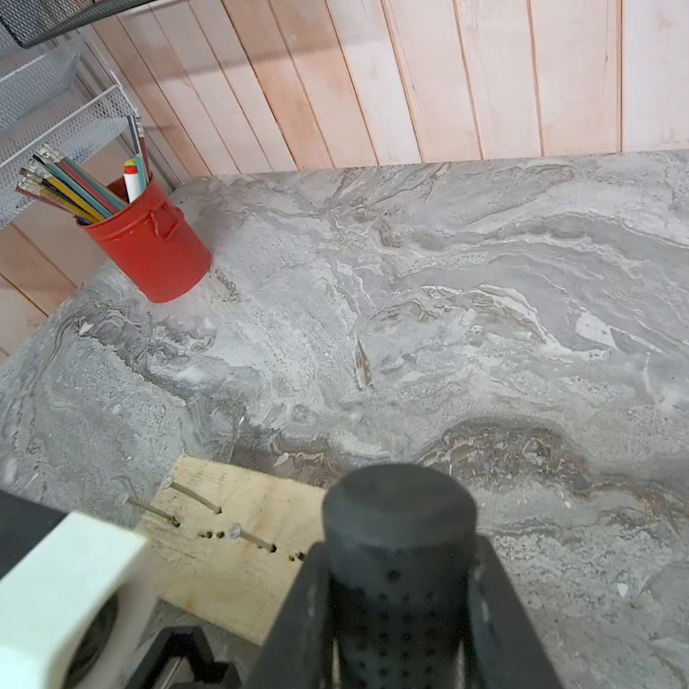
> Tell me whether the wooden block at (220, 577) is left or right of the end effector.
left
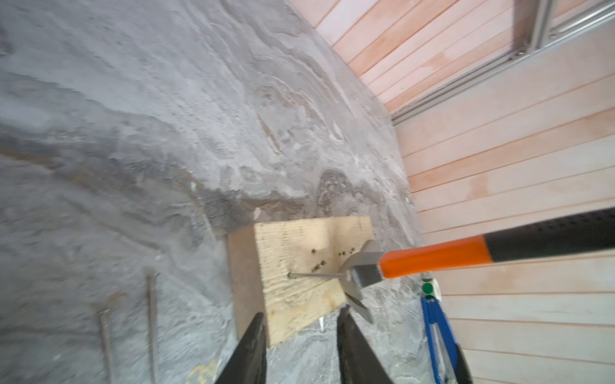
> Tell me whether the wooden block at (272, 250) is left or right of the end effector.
left
